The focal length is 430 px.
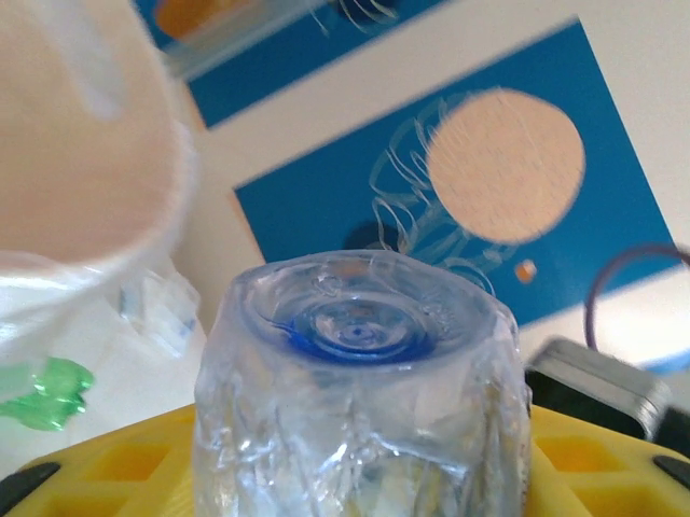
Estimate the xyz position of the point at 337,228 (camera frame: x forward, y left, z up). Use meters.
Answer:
(0.725, 0.013, 0.049)

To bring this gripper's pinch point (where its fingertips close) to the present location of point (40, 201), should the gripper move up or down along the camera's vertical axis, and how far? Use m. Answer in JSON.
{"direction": "up", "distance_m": 0.069}

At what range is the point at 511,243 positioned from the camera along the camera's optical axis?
2.238 ft

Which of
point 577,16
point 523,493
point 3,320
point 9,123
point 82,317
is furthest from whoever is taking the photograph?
point 577,16

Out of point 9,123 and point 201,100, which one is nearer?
point 9,123

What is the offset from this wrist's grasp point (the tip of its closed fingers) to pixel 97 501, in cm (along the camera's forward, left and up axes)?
(-3.5, 3.6, 0.1)

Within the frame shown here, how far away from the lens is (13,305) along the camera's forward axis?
126 millimetres

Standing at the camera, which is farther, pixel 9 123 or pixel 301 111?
pixel 301 111

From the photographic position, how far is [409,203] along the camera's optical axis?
70.3 centimetres

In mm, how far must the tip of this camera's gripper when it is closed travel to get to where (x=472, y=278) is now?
638

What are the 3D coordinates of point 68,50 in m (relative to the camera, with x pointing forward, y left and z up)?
(0.242, 0.160, 0.120)

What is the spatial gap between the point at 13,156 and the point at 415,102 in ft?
1.859

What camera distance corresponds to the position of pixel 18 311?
13.2 cm

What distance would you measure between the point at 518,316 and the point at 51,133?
2.155 feet

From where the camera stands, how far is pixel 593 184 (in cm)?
65.4

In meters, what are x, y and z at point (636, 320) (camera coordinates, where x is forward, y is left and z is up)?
(0.662, -0.459, -0.099)

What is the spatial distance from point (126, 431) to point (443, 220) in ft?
2.161

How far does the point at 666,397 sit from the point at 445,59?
0.649 meters

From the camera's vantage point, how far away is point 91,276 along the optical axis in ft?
0.473

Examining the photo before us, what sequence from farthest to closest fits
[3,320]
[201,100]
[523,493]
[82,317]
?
[201,100]
[82,317]
[3,320]
[523,493]

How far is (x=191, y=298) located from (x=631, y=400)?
631mm

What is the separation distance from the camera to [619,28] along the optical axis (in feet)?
2.058

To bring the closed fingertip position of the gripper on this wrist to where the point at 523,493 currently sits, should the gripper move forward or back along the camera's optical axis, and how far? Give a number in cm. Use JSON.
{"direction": "back", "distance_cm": 3.2}

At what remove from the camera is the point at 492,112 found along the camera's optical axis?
668 mm

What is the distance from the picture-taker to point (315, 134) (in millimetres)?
717

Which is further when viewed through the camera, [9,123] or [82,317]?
[82,317]

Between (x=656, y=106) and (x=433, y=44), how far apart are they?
13.65 inches
